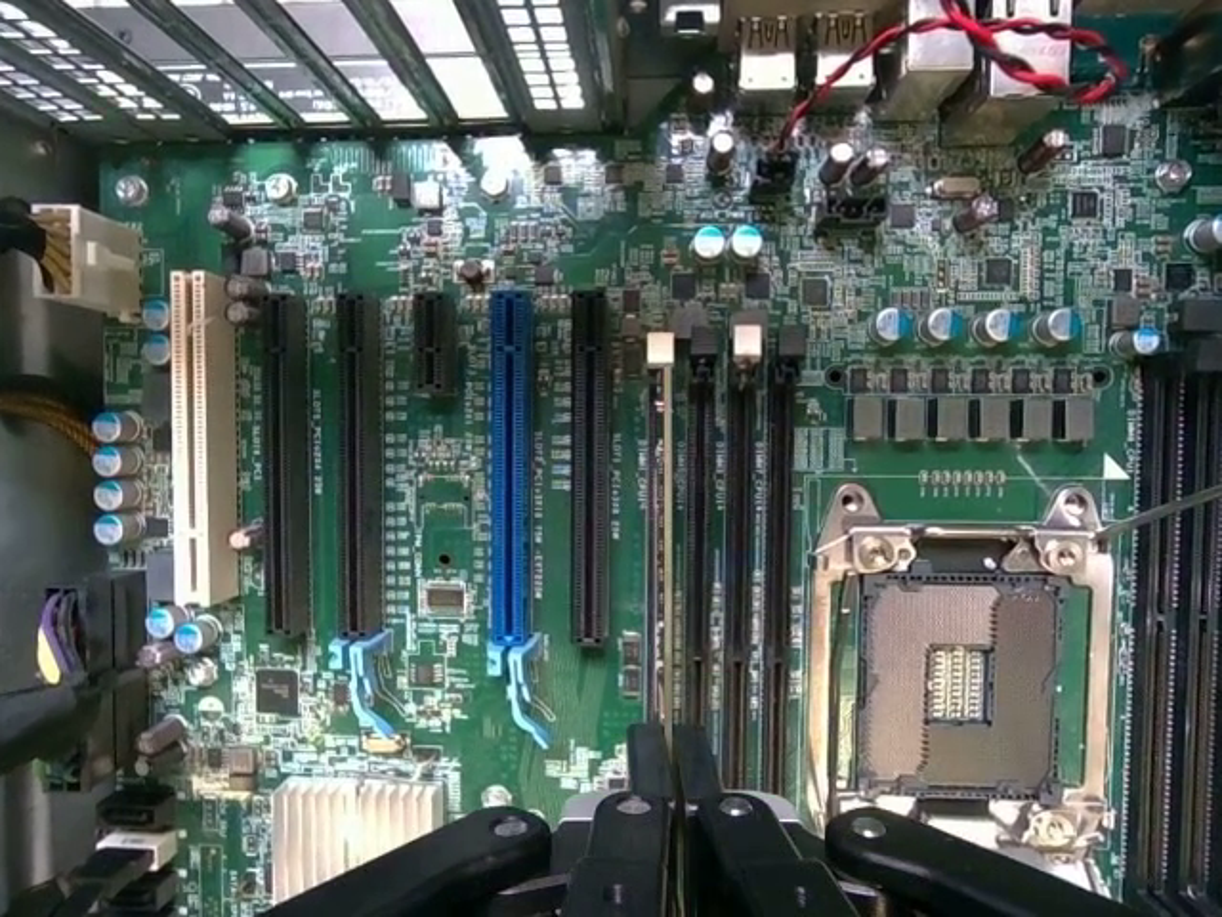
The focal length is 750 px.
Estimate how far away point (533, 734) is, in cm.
18.4
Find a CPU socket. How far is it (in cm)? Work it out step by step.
Location: (953, 679)
Edge pixels: (806, 670), (1111, 677)
Apparent size = √((1111 − 806)² + (677 − 670)²) = 305 px
Physical size ≈ 7.8 cm
Distance from the camera = focal length × physical size / apparent size = 750 × 7.8 / 305 = 19.2 cm
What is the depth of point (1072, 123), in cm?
18.7
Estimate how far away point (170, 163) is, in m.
0.202
